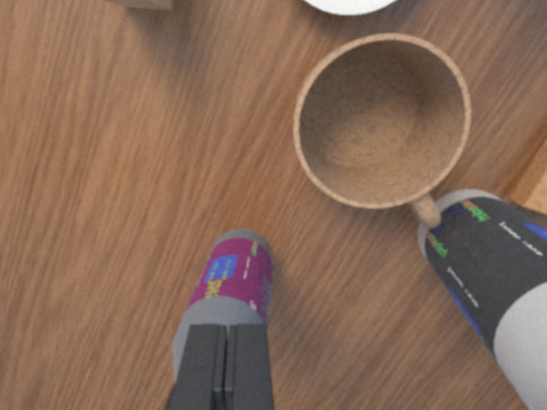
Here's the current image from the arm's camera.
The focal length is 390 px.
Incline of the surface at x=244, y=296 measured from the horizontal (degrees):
90°
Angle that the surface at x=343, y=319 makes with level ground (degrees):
0°
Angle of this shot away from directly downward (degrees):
20°
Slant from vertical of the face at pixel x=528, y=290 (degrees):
1°
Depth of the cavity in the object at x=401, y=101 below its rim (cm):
6 centimetres
